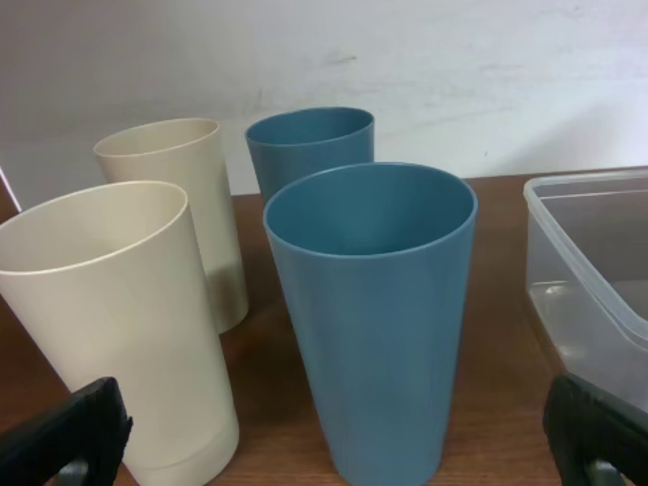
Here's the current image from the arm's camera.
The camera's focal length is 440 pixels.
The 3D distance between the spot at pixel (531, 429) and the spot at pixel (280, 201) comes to 8 inches.
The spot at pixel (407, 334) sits 7 inches from the camera.
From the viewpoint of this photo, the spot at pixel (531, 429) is 11 inches away.
